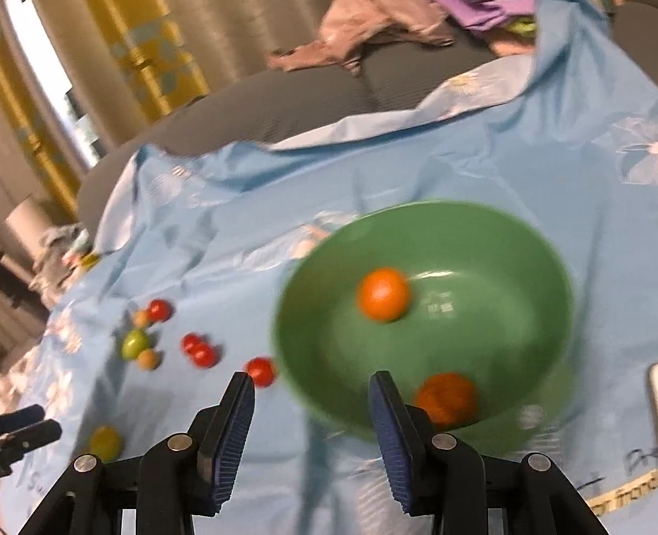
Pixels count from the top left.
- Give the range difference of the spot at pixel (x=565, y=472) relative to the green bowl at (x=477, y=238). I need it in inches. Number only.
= -5.1
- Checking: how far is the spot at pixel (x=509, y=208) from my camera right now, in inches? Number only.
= 14.0
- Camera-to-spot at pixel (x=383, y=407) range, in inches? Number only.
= 3.8
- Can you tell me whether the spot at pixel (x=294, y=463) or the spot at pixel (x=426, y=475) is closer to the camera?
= spot at pixel (x=426, y=475)
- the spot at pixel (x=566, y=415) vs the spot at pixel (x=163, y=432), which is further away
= spot at pixel (x=163, y=432)
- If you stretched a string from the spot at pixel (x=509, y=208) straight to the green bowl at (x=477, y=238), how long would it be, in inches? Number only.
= 5.1
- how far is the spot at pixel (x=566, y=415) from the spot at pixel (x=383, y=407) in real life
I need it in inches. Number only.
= 7.0
